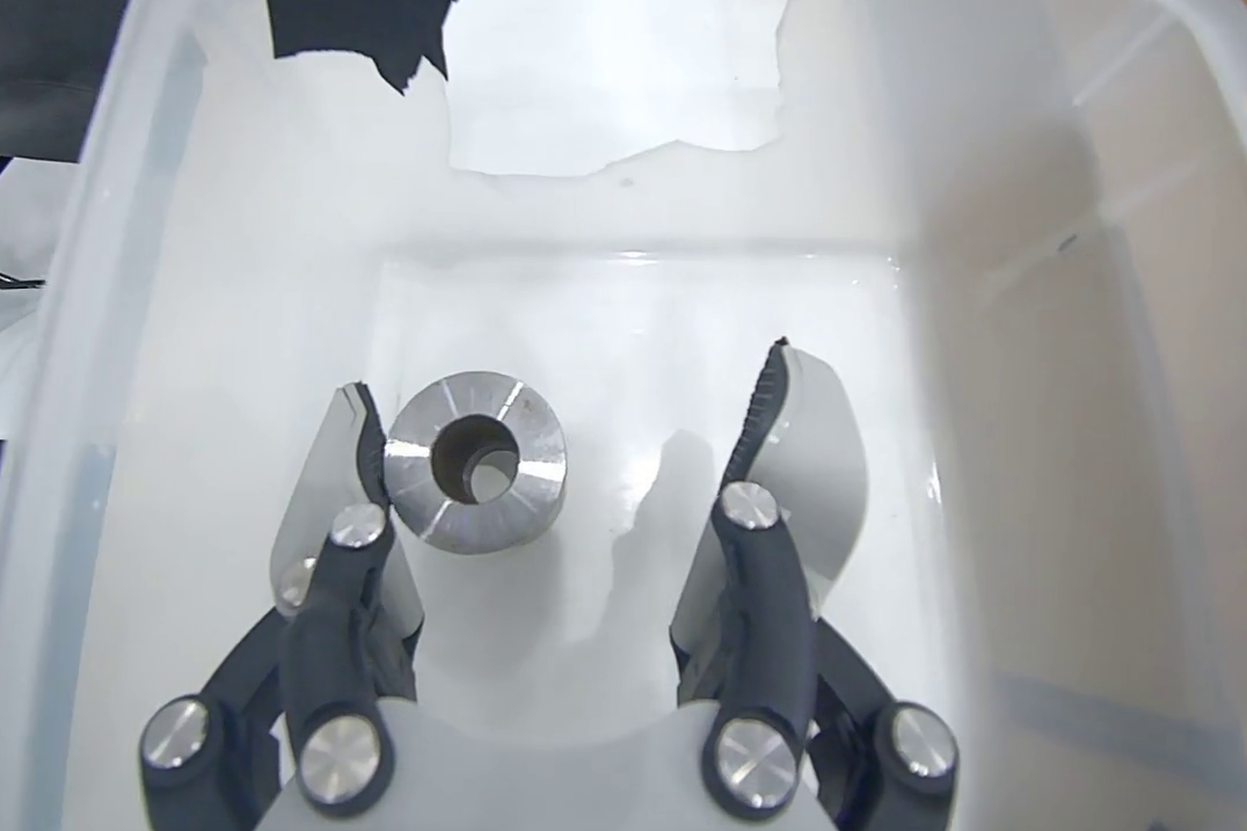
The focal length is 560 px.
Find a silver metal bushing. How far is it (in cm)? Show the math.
Pixel: (476, 451)
Edges: (475, 372), (475, 553)
Size in pixels = 553 - 372 = 181 px
True size ≈ 3.7 cm
Depth = focal length * true size / size in pixels = 560 * 3.7 / 181 = 11.4 cm
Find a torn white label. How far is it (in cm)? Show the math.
Pixel: (569, 77)
Edges: (449, 75), (778, 75)
Size in pixels = 778 - 449 = 329 px
True size ≈ 7.0 cm
Depth = focal length * true size / size in pixels = 560 * 7.0 / 329 = 11.9 cm
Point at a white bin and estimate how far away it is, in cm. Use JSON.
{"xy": [1037, 199], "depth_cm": 12.5}
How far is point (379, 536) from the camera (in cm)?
8.7
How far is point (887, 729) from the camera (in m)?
0.066
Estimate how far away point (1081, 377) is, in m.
0.115
